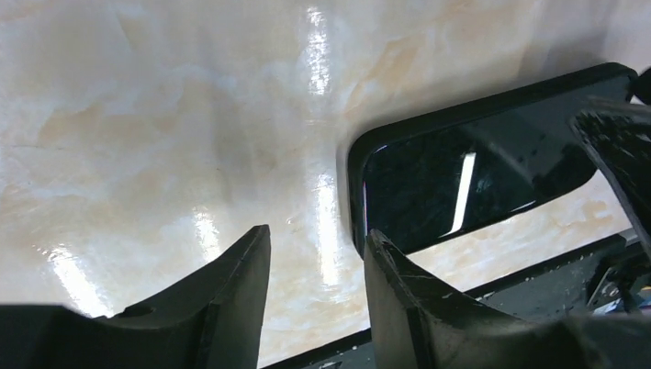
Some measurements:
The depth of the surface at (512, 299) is 315 mm.
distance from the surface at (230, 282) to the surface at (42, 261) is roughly 99 mm
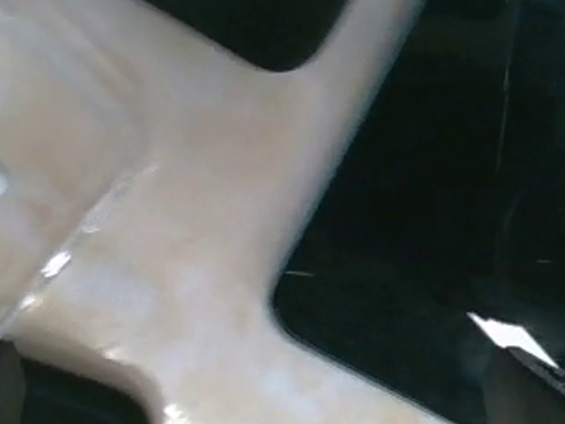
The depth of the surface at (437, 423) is 198 mm.
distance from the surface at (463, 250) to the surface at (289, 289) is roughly 41 mm
